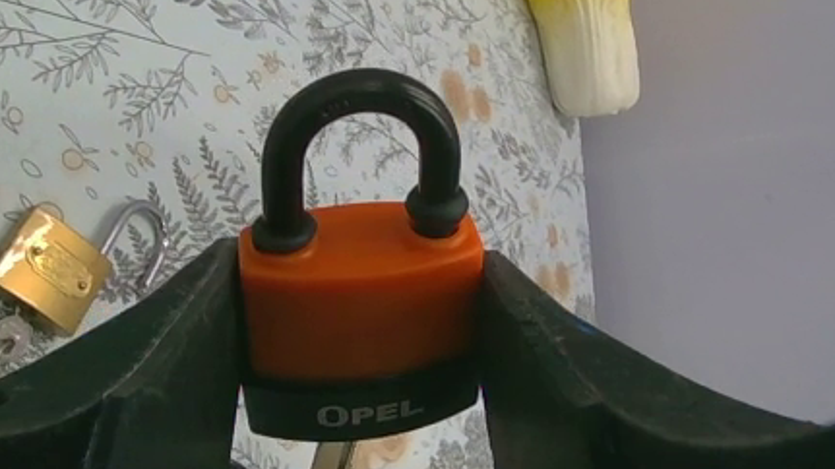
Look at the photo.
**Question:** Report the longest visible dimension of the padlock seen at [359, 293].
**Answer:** 2.4 inches.

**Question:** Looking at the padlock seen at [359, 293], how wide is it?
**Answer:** 1.6 inches.

